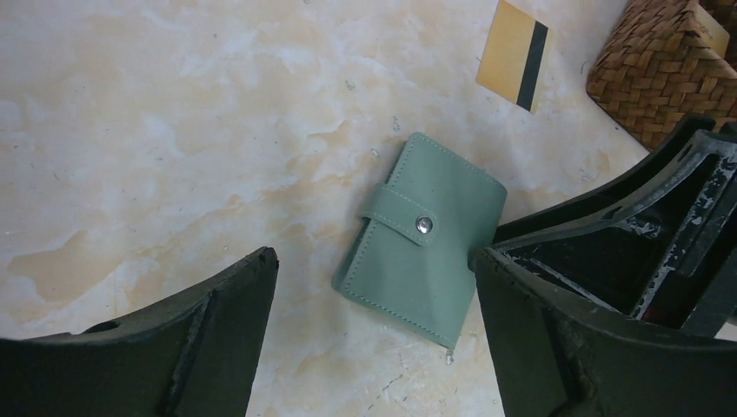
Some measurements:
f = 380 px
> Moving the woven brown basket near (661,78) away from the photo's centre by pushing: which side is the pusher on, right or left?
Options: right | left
left
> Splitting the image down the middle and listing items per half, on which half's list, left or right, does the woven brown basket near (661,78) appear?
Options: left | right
right
